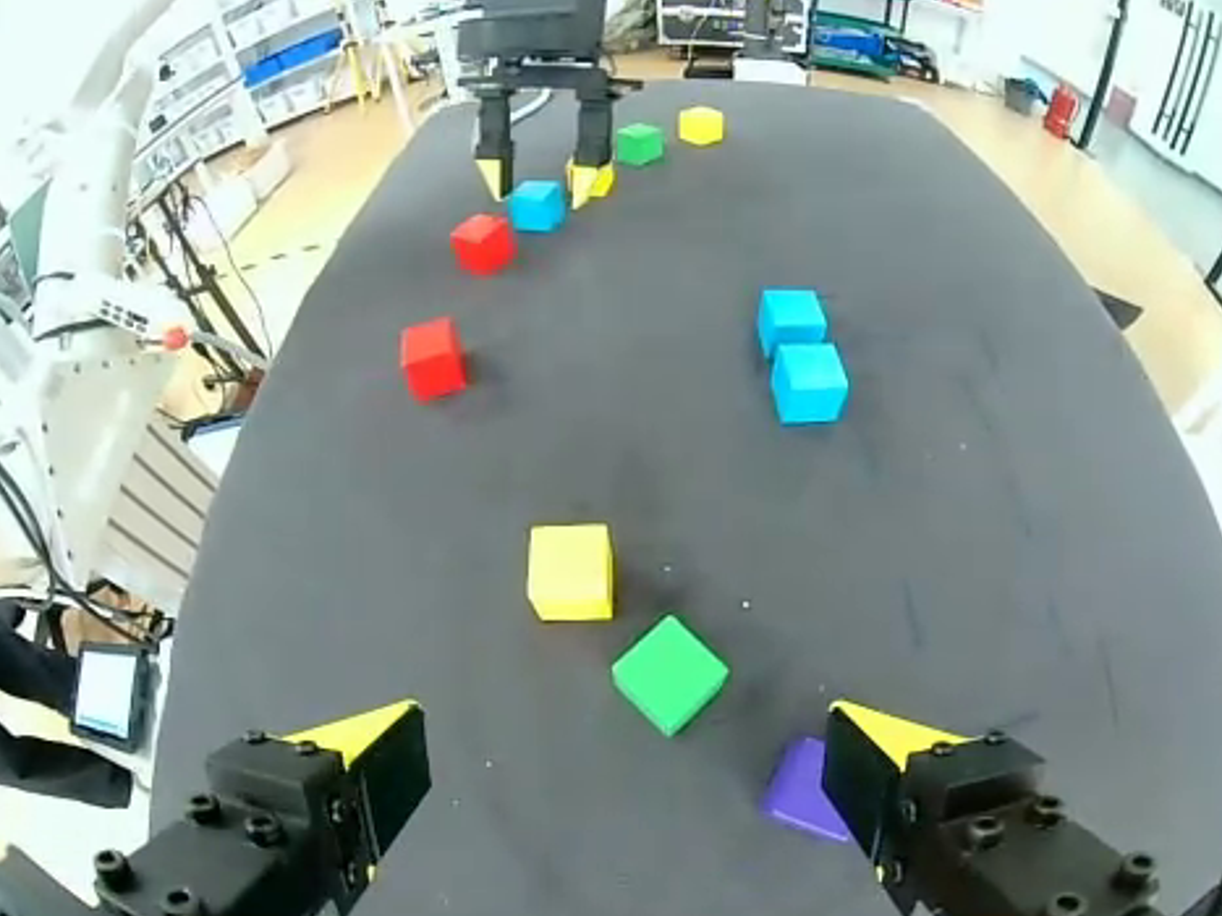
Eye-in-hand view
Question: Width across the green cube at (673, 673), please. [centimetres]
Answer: 3.3

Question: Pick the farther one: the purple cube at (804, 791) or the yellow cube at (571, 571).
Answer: yellow cube

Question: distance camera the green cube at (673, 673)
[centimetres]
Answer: 18.7

